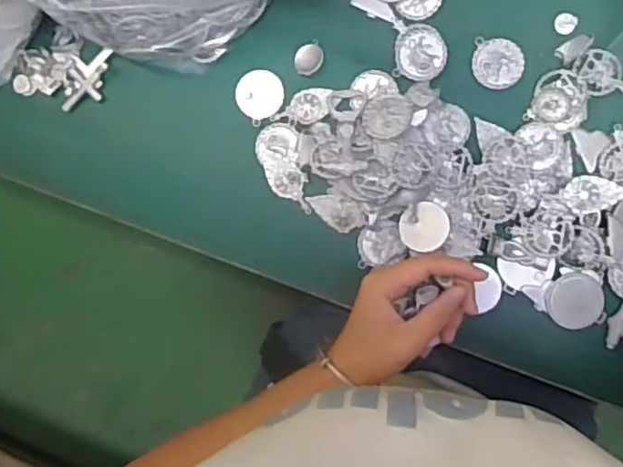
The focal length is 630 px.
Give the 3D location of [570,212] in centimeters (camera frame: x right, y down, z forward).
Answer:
(18.6, -1.5, 45.2)

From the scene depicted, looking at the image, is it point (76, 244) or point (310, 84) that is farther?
point (76, 244)

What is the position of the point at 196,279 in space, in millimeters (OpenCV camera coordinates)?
(-235, 94, 1299)

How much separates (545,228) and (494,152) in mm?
66

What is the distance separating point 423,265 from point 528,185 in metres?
0.108

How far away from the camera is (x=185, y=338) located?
1316 mm

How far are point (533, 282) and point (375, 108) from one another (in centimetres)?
17.4

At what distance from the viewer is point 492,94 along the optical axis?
0.475m

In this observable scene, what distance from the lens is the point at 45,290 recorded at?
4.197 feet

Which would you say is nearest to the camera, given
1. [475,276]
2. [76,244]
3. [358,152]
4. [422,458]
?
[422,458]

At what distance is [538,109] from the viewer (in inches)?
18.17

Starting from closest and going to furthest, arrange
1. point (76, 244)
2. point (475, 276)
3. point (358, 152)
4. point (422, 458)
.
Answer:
point (422, 458) → point (475, 276) → point (358, 152) → point (76, 244)

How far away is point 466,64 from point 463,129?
0.050 metres

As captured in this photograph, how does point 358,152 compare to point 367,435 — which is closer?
point 367,435

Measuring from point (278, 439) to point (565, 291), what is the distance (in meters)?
0.251

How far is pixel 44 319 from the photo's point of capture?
1.290m

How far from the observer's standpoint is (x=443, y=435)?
316mm

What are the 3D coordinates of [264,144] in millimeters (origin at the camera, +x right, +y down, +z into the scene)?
(-36, -70, 496)

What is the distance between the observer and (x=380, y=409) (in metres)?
0.333

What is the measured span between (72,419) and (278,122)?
3.442 ft

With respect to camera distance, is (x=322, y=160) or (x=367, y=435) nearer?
(x=367, y=435)

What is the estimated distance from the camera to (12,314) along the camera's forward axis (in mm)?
1295

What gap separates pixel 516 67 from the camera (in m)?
0.470
